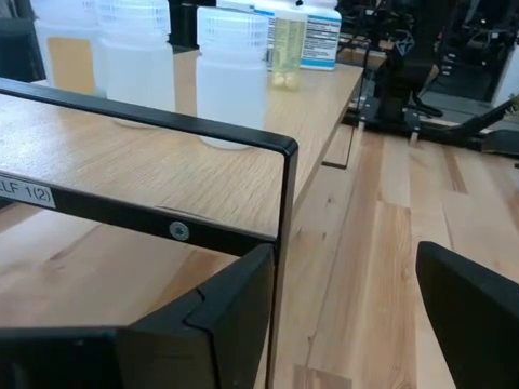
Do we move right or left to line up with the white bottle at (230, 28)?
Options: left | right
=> left
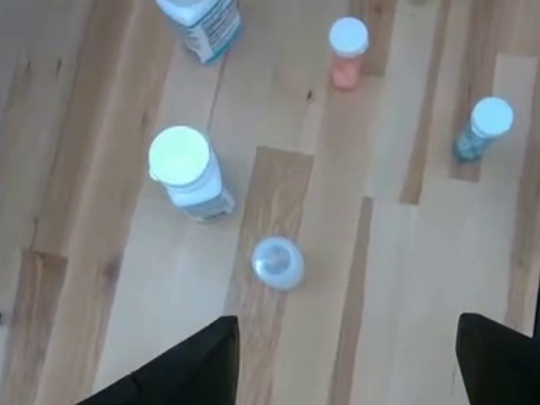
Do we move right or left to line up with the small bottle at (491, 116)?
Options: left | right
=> right
